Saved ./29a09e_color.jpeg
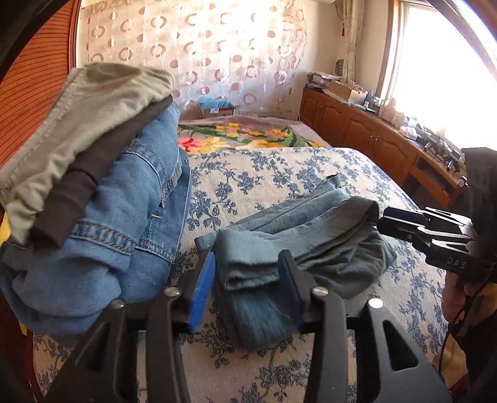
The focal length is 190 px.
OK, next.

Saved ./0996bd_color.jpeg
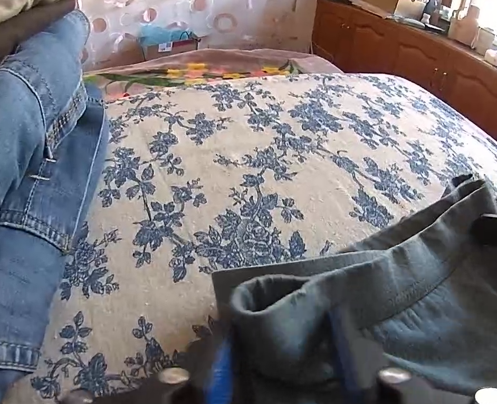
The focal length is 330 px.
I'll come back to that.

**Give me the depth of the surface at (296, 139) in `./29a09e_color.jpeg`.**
about 113.8 cm

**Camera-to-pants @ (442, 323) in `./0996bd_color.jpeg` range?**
about 13.1 cm

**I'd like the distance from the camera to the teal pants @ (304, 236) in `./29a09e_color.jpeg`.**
about 17.6 cm

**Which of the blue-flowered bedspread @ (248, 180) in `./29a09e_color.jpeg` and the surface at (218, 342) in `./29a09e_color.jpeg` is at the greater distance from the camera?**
the blue-flowered bedspread @ (248, 180) in `./29a09e_color.jpeg`

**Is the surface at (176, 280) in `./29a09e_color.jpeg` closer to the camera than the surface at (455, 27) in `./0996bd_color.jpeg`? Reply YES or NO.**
YES

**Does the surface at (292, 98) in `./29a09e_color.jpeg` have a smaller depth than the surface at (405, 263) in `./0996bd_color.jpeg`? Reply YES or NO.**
NO

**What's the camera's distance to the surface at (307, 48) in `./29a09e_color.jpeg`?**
about 149.0 cm

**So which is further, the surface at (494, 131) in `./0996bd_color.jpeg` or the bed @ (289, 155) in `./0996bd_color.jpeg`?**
the surface at (494, 131) in `./0996bd_color.jpeg`

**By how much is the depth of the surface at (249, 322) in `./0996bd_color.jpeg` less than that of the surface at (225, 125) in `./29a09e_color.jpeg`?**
104.3 cm

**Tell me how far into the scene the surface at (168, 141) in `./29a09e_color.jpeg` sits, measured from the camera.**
about 16.5 cm

